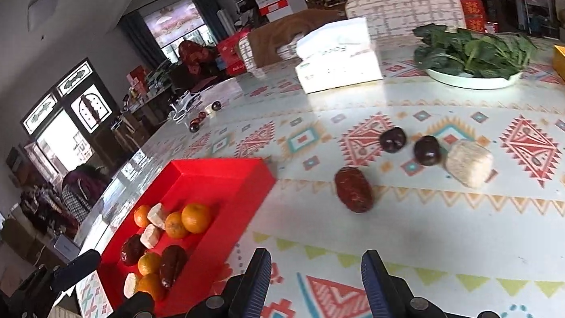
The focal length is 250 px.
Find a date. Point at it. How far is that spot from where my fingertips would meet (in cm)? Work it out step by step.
Where the fingertips would meet: pixel (316, 259), depth ≈ 12.9 cm
Date: pixel (354, 189), depth ≈ 19.5 cm
Forward = object depth - fingertip depth = 19.5 - 12.9 = 6.6 cm
Right of the fingertips ≈ 3.1 cm
Down from the fingertips ≈ -3.8 cm
Distance = √(forward² + right² + down²) = √(6.6² + 3.1² + (-3.8)²) = 8.2 cm
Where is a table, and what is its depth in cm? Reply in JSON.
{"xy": [479, 235], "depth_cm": 14.9}
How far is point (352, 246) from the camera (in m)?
0.188
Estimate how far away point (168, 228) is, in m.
0.252
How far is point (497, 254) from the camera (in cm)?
13.4
